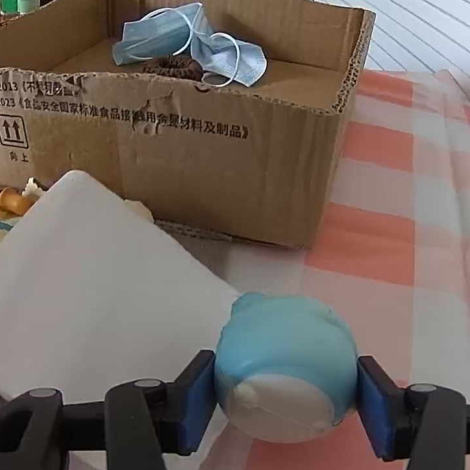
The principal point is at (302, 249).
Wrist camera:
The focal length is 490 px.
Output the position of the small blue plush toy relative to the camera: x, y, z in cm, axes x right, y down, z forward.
(0.0, 2.7, 12.9)
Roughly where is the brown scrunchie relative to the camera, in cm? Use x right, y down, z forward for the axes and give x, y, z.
(-8.3, -14.7, 34.8)
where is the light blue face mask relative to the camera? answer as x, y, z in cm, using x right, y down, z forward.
(-9.8, -17.9, 35.7)
